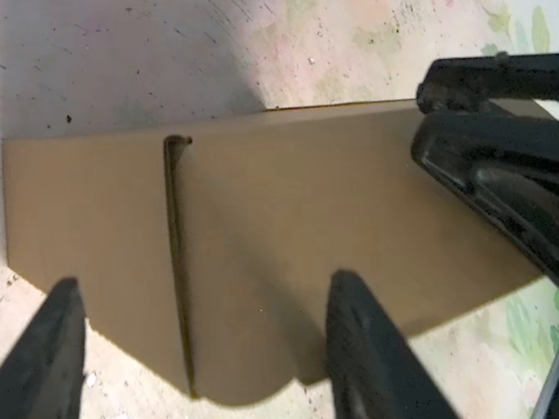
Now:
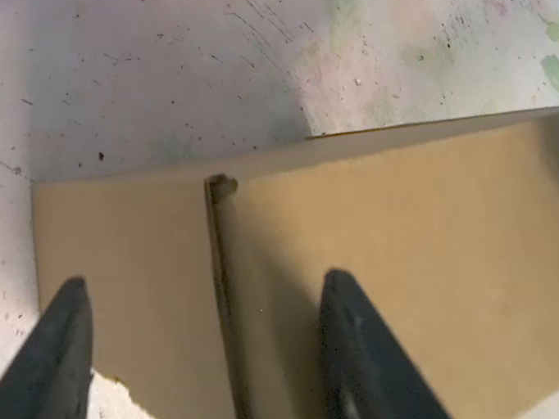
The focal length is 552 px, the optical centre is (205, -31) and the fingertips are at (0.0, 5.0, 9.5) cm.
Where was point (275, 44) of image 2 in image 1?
[236, 22]
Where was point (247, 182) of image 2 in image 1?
[197, 132]
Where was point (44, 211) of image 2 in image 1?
[14, 166]
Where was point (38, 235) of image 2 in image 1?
[8, 188]
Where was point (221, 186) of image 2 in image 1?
[178, 145]
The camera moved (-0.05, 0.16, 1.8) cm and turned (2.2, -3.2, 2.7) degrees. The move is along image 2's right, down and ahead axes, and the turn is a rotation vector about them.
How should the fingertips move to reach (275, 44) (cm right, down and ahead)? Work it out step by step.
Match in image 1: (236, 22)
Lens distortion: small
With the camera's turn undone = (236, 22) rotated by (-2.2, 3.2, -2.7) degrees = (270, 42)
Disparity in x = 270 - 275 = -5 px, too small to triangulate
Depth by eye ≈ 30.7 cm
Right of the camera ≈ 3.9 cm
Down from the camera ≈ 3.9 cm
Offset = (right, down, depth) - fingertips = (3.9, 3.9, 30.7) - (0.0, 5.0, 9.5) = (3.9, -1.1, 21.2) cm
Between the fingers? no
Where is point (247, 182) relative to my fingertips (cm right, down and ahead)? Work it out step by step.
Match in image 1: (197, 132)
Lens distortion: small
With the camera's turn undone = (197, 132) rotated by (-2.2, 3.2, -2.7) degrees = (236, 155)
Disparity in y = 155 - 182 = -27 px
Pixels from centre = 155 - (-31) = 186 px
Depth = (focal length * move down - pixels from centre * move ahead) / disparity = (552 * 0.16 - 186 * 1.8) / (-27) = (88.32 - 334.8) / (-27) = -246.48 / (-27) = 9.1 cm
Right of the camera ≈ 0.7 cm
Down from the camera ≈ 3.3 cm
Offset = (right, down, depth) - fingertips = (0.7, 3.3, 9.1) - (0.0, 5.0, 9.5) = (0.7, -1.7, -0.4) cm
Between the fingers? maybe
